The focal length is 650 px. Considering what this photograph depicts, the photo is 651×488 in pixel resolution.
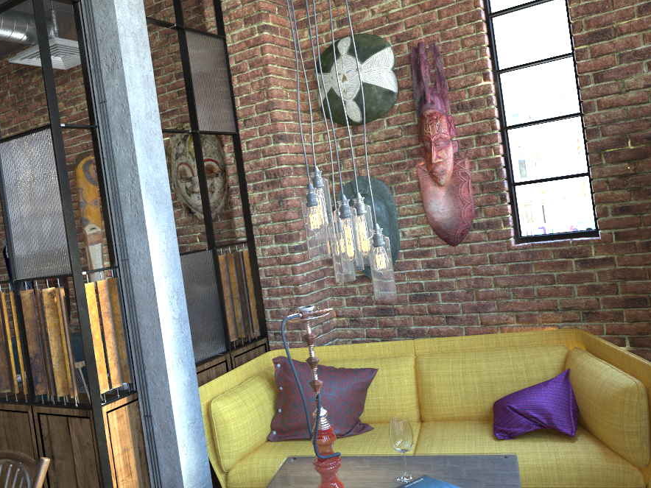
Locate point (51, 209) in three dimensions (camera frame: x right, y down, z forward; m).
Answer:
(-1.22, -0.15, 2.78)

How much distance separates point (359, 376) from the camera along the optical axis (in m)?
3.46

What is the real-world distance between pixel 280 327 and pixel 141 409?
1165mm

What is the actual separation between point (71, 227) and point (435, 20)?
2282 millimetres

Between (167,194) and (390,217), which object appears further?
(390,217)

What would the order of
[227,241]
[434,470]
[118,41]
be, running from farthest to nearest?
[227,241] → [118,41] → [434,470]

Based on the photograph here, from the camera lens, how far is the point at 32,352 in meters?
2.93

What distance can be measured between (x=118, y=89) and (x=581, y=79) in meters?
2.26

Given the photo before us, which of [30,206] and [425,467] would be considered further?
[30,206]

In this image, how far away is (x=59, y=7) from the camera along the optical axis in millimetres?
4596

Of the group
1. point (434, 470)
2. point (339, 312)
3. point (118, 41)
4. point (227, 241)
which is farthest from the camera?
point (227, 241)

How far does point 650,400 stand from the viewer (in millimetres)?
2800

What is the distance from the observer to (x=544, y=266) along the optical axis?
140 inches

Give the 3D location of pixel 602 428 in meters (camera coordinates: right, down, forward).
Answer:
(1.15, 0.77, 2.90)

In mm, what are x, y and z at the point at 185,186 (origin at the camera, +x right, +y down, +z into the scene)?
(-991, -409, 4531)

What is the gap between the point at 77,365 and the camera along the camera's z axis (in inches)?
117

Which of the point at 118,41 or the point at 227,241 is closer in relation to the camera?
the point at 118,41

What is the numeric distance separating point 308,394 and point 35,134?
1.84 m

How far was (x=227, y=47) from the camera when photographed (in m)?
3.90

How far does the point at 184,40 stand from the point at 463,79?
1.56 m

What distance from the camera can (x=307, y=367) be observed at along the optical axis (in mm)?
3440

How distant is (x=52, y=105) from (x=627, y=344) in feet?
9.78

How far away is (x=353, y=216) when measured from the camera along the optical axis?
2.26 m
